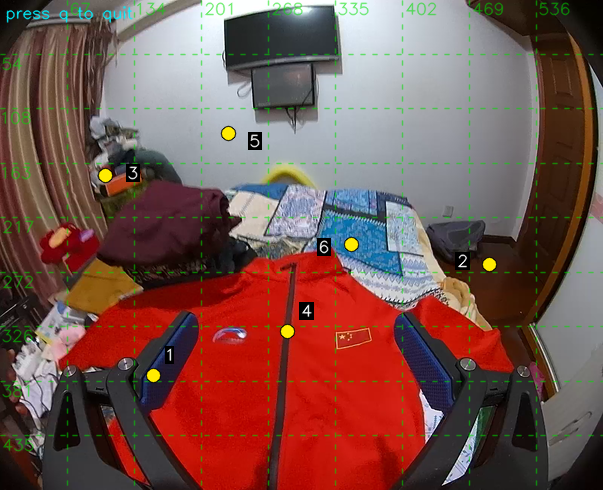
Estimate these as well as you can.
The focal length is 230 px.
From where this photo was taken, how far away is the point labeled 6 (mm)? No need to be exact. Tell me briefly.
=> 688 mm or so.
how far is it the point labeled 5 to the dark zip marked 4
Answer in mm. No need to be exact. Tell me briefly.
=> approx 1515 mm
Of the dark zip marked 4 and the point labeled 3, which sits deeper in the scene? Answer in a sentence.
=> The point labeled 3, it's more distant.
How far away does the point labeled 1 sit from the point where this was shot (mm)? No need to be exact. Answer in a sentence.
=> I'd estimate 62 mm.
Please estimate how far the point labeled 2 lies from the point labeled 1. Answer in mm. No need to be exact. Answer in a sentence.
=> It's about 1995 mm.
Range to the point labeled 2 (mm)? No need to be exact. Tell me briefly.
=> About 1311 mm from the camera.
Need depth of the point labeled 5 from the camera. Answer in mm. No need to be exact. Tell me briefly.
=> About 1451 mm.
